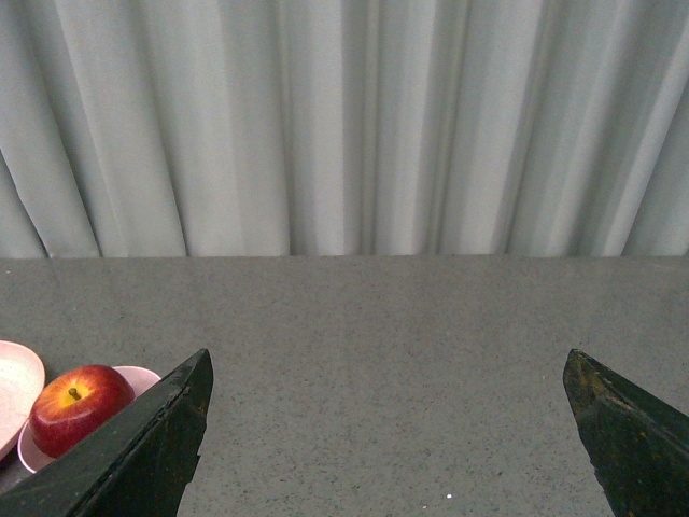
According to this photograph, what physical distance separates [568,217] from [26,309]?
849 mm

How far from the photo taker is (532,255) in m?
0.779

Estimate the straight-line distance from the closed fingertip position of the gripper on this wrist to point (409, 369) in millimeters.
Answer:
415

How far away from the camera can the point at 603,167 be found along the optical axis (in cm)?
70.5

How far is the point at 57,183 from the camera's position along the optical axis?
0.635 m

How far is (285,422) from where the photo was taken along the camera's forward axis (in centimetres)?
43.2

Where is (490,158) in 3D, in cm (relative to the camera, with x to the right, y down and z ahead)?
(23.1, -16.6, 67.7)

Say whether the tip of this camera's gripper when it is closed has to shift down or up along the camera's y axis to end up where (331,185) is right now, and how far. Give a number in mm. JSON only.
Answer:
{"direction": "up", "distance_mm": 145}

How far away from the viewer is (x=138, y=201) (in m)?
0.657

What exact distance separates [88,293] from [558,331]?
66.4 cm

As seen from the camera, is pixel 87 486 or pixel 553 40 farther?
pixel 553 40

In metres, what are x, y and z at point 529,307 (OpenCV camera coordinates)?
(0.262, 0.062, 0.607)

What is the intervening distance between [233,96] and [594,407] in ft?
1.954

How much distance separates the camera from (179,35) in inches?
21.92

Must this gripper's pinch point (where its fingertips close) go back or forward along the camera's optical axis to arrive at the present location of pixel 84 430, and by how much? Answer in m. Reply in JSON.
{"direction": "forward", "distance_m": 0.249}

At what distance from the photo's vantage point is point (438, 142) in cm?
68.1

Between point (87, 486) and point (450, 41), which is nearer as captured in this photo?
point (87, 486)

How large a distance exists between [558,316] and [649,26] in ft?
1.404

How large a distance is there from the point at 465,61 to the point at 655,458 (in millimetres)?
660

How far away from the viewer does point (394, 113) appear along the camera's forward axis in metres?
0.652

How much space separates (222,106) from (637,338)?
63.9cm

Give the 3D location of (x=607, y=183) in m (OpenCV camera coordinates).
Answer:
(0.441, -0.134, 0.713)

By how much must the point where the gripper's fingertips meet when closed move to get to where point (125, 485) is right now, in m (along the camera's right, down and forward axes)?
(-0.042, 0.012, -0.033)

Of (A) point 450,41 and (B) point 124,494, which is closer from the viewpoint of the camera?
(B) point 124,494

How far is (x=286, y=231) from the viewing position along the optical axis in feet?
2.339

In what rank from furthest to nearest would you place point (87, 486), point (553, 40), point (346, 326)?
point (553, 40), point (346, 326), point (87, 486)

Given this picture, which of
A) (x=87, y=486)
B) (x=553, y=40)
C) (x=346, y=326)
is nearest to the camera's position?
(x=87, y=486)
